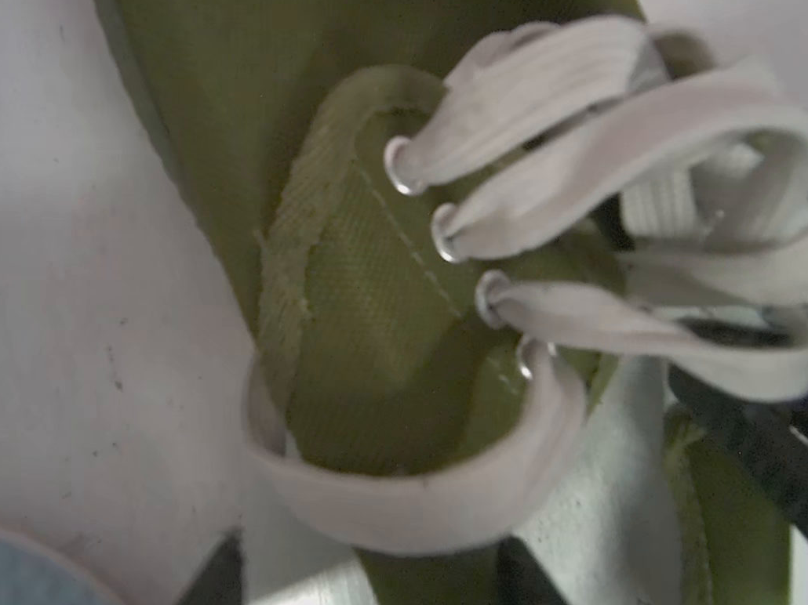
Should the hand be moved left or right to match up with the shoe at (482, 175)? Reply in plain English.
Relative to the end effector, the shoe at (482, 175) falls on the right.
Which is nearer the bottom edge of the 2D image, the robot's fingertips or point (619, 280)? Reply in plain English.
The robot's fingertips are nearer the bottom of the 2D image than point (619, 280).
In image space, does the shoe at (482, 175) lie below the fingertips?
No.
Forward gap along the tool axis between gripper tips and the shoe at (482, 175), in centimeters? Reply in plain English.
Measured along the approach axis, the fingertips are short of the shoe at (482, 175) by 1.8 cm.
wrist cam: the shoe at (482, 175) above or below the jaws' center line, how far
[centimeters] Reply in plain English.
The up/down offset of the shoe at (482, 175) from the tool axis, in the gripper's frame, is 5.9 cm up.
